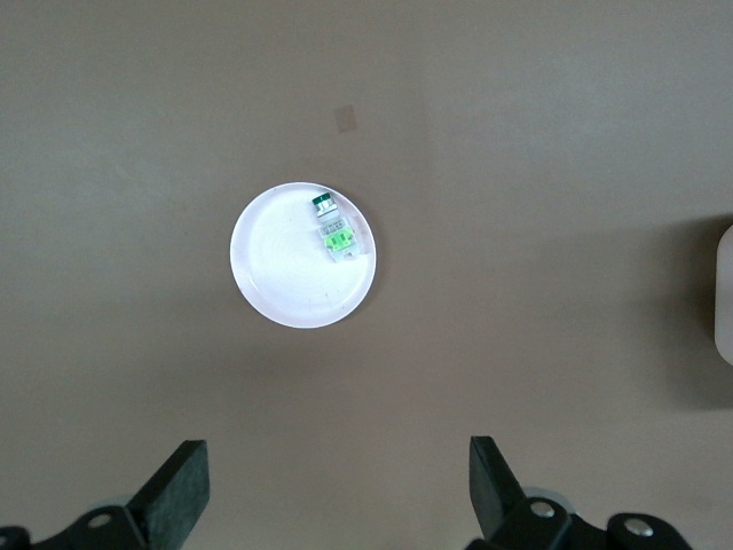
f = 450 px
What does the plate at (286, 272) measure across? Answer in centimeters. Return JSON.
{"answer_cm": 18.7}

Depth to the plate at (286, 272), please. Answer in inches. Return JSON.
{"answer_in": 22.7}

